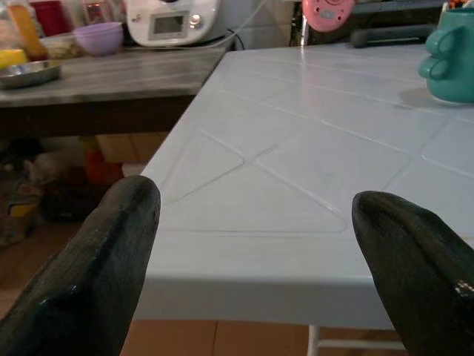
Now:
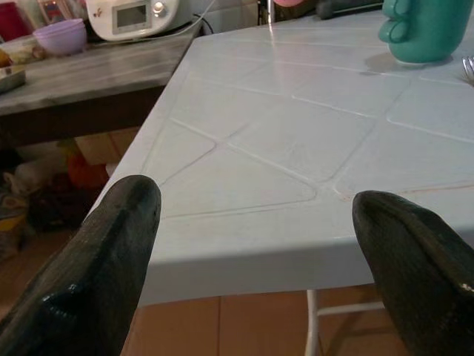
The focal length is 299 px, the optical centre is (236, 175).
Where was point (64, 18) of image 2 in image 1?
[104, 20]
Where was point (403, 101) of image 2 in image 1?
[439, 140]
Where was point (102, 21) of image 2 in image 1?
[140, 26]
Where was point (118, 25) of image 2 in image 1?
[155, 32]
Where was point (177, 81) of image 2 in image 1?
[207, 92]
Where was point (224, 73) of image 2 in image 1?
[254, 90]
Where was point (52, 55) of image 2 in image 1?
[88, 54]
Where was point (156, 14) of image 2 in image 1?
[192, 25]
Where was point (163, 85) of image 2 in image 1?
[192, 95]
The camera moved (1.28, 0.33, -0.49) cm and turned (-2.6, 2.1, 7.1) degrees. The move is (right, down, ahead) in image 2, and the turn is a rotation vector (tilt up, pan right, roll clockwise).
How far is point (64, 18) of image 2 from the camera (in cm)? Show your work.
Match in image 1: (104, 20)
Lens distortion: small
With the camera's turn undone = (104, 20) rotated by (2.6, -2.1, -7.1) degrees = (67, 18)
Shift in x = 67 - 64 = 3 px, too small to triangulate
Depth by eye ≈ 94.1 cm
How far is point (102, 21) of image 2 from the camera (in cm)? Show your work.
Match in image 1: (140, 26)
Lens distortion: small
With the camera's turn undone = (140, 26) rotated by (2.6, -2.1, -7.1) degrees = (106, 21)
Shift in x = 106 - 102 = 4 px, too small to triangulate
Depth by eye ≈ 84.2 cm
